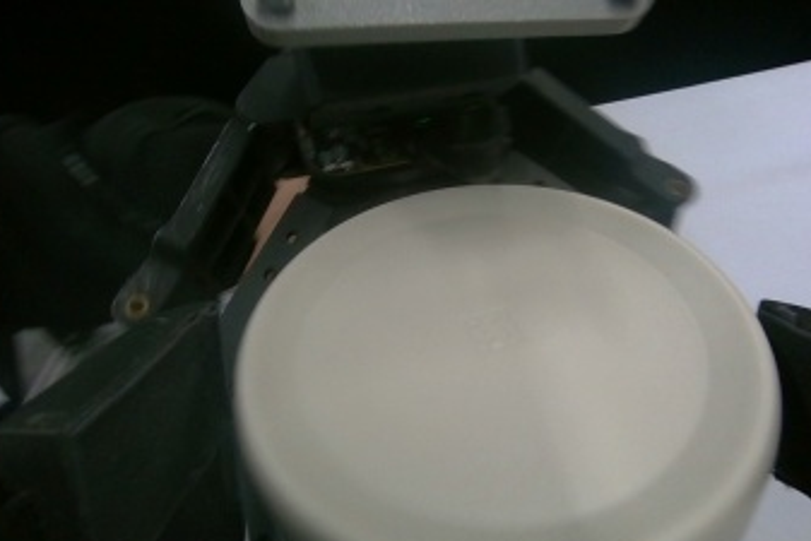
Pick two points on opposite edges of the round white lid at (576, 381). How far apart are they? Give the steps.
Actual size ≈ 7.2 cm
Edges: (237, 381), (773, 381)
Apparent size = 773 - 237 = 536 px
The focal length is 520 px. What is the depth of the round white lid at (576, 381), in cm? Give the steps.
Depth = focal length * actual size / apparent size = 520 * 7.2 / 536 = 7.0 cm
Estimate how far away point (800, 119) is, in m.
0.410
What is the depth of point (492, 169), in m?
0.121
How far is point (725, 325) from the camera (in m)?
0.075
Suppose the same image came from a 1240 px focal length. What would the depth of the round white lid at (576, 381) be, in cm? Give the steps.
Depth = focal length * actual size / apparent size = 1240 * 7.2 / 536 = 16.7 cm
